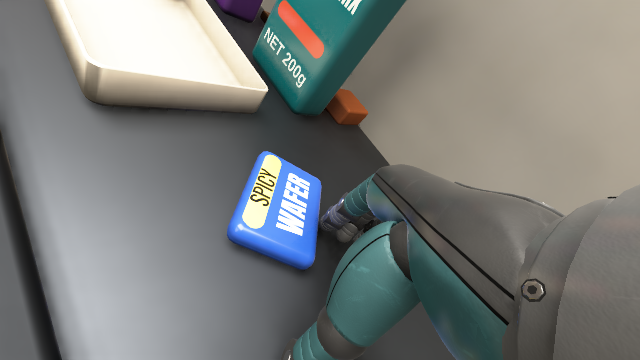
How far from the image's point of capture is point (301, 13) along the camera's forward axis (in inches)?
11.10

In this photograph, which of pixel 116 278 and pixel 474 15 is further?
pixel 474 15

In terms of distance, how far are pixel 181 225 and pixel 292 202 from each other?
3.02 inches

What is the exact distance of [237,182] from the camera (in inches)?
7.94

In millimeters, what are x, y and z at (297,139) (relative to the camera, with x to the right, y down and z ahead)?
(-26, -46, 291)

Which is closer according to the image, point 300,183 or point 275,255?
point 275,255

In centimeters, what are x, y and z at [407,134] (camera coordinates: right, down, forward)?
(15.4, -8.0, 44.6)

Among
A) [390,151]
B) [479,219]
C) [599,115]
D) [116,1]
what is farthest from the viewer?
[390,151]

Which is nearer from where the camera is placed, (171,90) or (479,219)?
(479,219)

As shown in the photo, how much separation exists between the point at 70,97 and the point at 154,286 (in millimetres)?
137

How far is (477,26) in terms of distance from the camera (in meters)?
0.36

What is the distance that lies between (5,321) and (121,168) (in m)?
0.10

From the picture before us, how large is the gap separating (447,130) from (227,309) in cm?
39.7

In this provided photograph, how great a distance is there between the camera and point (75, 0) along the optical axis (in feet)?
0.71

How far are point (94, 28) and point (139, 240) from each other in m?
0.20

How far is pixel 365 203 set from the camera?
154 millimetres

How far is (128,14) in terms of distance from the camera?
0.811ft

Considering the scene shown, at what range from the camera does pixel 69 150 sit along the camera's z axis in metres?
0.14

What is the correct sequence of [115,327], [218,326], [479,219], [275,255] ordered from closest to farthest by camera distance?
[479,219]
[115,327]
[218,326]
[275,255]

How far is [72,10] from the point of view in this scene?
0.682 ft

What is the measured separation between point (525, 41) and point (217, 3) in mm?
436

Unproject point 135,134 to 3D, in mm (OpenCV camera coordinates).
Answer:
(-127, -31, 175)

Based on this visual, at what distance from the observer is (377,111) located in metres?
0.47
